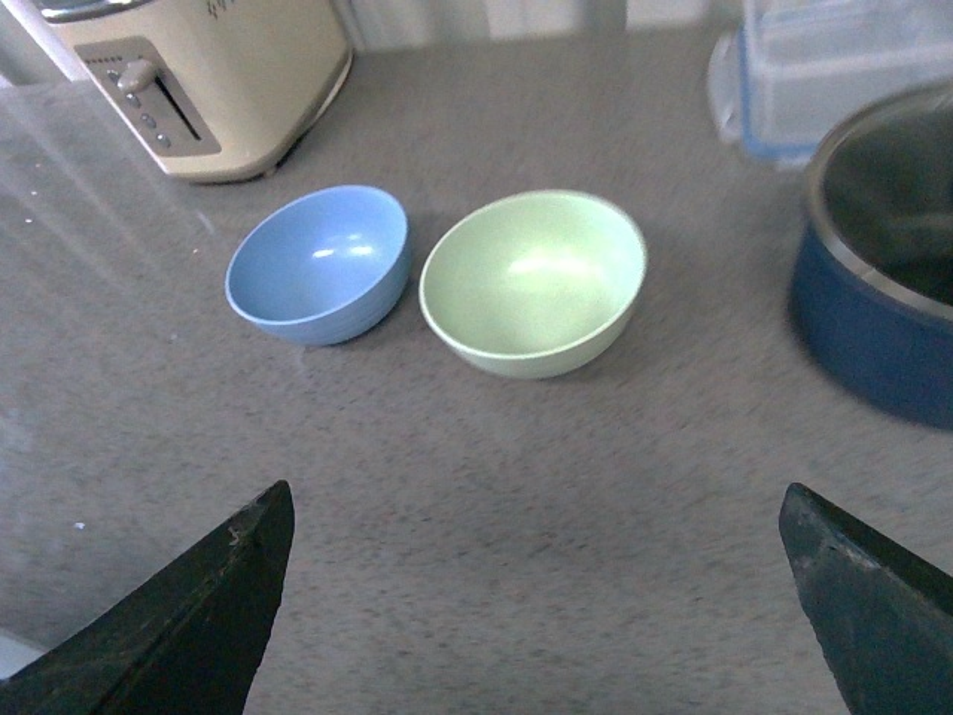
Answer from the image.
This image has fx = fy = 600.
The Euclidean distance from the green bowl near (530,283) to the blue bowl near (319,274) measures 164 mm.
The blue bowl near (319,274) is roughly 126 mm across.
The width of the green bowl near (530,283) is 129 mm.
